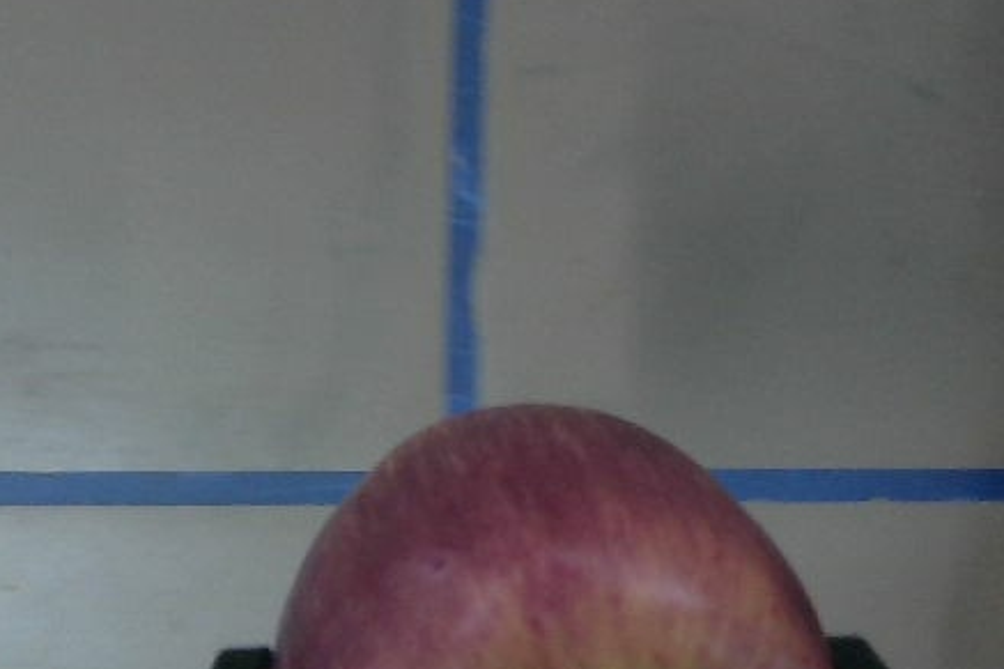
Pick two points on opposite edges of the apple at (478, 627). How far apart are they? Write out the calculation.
Real span ≈ 7.3 cm
Opposite edges: (281, 627), (819, 627)
Apparent span = 819 - 281 = 538 px
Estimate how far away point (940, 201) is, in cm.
30.7
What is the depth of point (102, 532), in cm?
30.8
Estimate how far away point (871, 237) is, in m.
0.307
